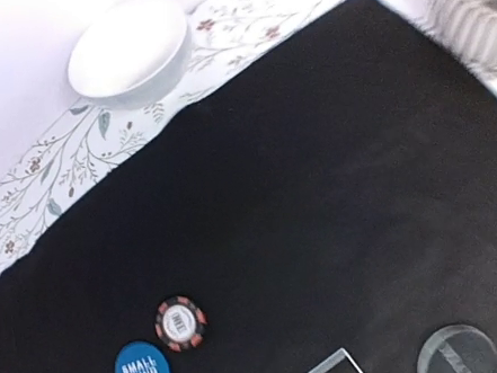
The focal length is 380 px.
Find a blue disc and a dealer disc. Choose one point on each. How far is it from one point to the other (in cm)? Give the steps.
Blue disc: pixel (141, 364), depth ≈ 28.8 cm
Dealer disc: pixel (182, 321), depth ≈ 28.7 cm
Difference across the image ≈ 5.0 cm
Depth difference = 28.8 - 28.7 = 0.1 cm
Total distance = sqrt(difference across the image^2 + depth difference^2) = sqrt(5.0^2 + 0.1^2) = 5.0 cm
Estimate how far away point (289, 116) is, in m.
0.313
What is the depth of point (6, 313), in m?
0.333
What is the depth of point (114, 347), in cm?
29.9
